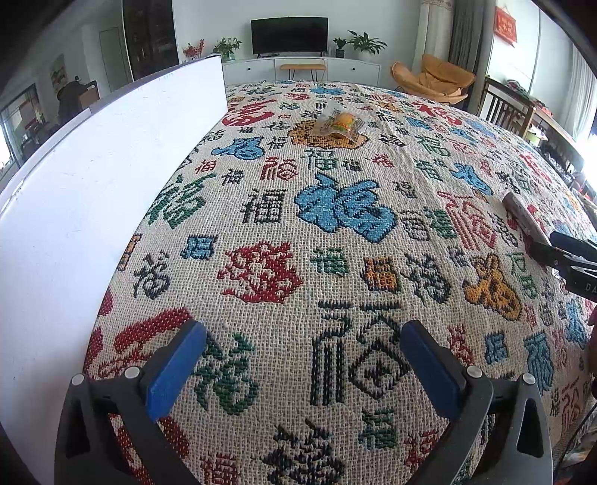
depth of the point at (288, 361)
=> 0.103 meters.
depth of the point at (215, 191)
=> 0.175 meters.
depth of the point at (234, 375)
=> 0.098 meters.
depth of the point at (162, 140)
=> 0.164 meters.
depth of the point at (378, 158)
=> 0.211 meters.
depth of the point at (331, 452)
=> 0.076 meters.
